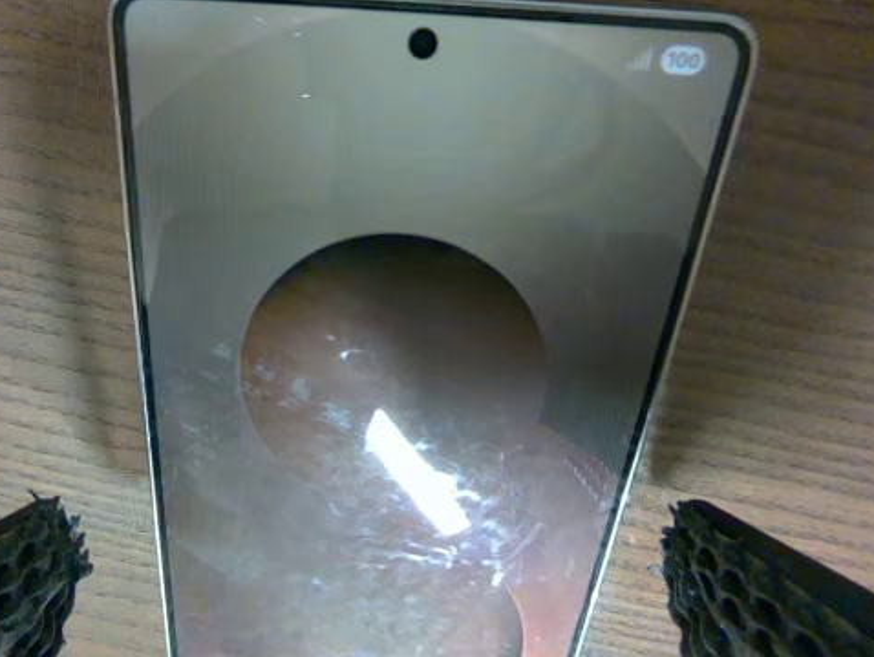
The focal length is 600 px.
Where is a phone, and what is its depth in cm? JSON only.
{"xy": [425, 171], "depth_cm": 7.9}
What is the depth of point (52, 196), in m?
0.09
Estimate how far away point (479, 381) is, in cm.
9.1
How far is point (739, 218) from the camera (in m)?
0.09
